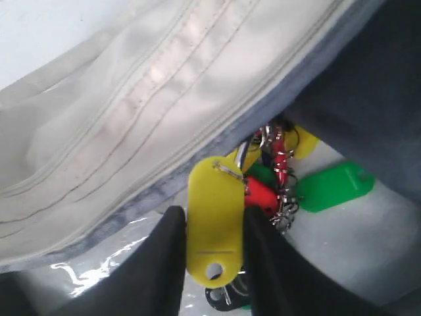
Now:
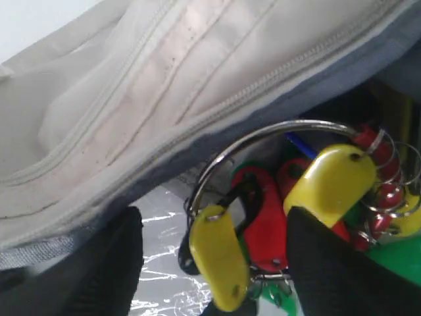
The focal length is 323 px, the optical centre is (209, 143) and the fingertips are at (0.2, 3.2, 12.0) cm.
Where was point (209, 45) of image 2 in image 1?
[166, 92]
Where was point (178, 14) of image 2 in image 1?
[144, 71]
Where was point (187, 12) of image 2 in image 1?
[151, 70]
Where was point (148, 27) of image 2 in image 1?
[122, 78]
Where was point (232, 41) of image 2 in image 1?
[180, 90]
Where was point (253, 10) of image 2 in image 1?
[195, 70]
